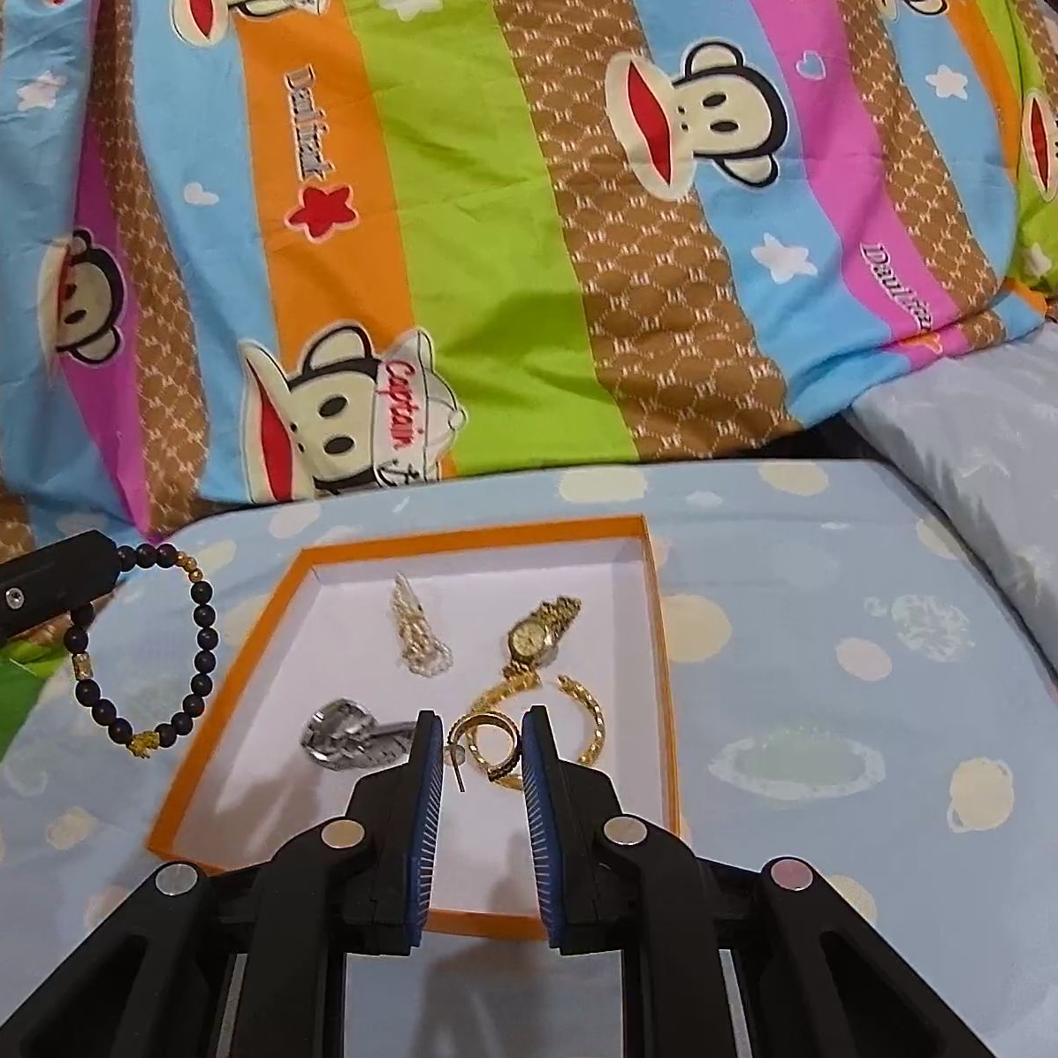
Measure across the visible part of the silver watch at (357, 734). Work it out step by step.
Physical size ≈ 2.9 cm
Endpoints: (348, 770), (365, 709)
Size in the image = √((365 − 348)² + (770 − 709)²) = 63 px
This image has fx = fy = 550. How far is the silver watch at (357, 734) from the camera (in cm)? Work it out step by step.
Depth = focal length × physical size ÷ size in the image = 550 × 2.9 ÷ 63 = 25.3 cm
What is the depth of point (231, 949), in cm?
6.0
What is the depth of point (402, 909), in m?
0.064
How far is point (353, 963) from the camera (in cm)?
16.4
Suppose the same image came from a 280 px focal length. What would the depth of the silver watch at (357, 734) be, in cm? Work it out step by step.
Depth = focal length × physical size ÷ size in the image = 280 × 2.9 ÷ 63 = 12.9 cm
